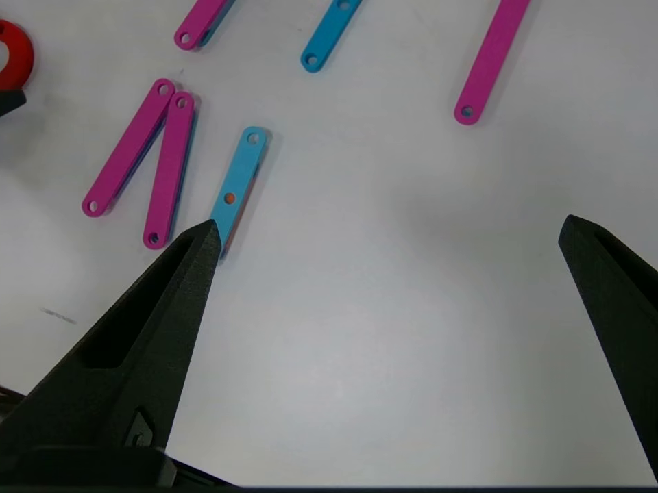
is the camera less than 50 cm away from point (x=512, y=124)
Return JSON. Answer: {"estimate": true}
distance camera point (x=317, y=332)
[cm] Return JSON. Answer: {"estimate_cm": 34.2}
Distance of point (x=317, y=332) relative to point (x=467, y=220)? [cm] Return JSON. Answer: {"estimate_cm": 14.1}
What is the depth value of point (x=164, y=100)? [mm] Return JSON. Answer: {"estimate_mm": 372}
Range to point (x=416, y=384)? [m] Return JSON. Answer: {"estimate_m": 0.324}
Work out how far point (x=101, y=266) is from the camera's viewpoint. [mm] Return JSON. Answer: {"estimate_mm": 386}
